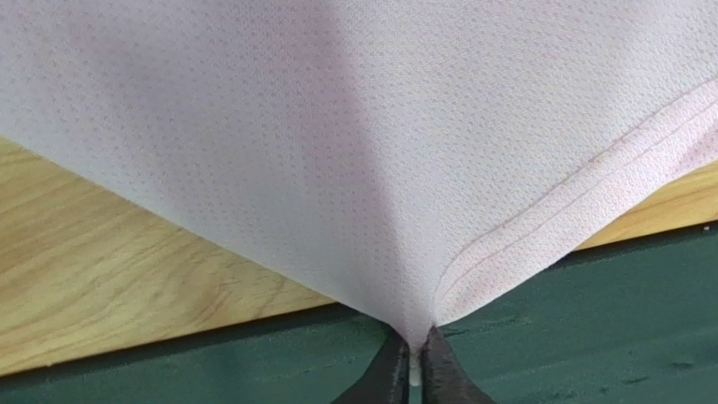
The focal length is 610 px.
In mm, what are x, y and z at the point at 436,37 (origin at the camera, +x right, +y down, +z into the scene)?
(12, -26, 98)

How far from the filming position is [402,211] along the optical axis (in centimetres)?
12.0

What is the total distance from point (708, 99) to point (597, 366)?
9.0 centimetres

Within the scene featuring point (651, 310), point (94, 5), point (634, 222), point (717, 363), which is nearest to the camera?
point (94, 5)

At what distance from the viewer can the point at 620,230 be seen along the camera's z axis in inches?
5.33

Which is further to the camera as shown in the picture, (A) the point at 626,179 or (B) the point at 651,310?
(B) the point at 651,310

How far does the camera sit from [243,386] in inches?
5.95

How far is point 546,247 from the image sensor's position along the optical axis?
0.432 ft

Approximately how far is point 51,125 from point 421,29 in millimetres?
59

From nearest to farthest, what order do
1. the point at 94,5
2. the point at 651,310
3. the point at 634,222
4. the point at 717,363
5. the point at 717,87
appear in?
1. the point at 94,5
2. the point at 717,87
3. the point at 634,222
4. the point at 651,310
5. the point at 717,363

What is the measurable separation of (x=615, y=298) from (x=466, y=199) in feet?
0.20

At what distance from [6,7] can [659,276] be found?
0.14 meters

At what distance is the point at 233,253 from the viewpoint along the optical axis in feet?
0.41

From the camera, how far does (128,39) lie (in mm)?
92

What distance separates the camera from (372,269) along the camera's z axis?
12.9 centimetres

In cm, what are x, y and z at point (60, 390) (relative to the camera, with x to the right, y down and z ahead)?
(-6.8, 4.3, 14.1)

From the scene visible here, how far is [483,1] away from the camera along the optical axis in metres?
0.10

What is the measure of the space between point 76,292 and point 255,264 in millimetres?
35

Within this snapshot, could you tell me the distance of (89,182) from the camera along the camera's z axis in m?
0.11

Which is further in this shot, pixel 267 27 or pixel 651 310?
pixel 651 310

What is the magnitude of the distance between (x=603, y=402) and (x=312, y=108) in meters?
0.14

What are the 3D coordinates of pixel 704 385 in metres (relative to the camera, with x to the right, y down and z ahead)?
(0.118, 0.062, 0.191)

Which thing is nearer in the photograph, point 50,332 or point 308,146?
point 308,146
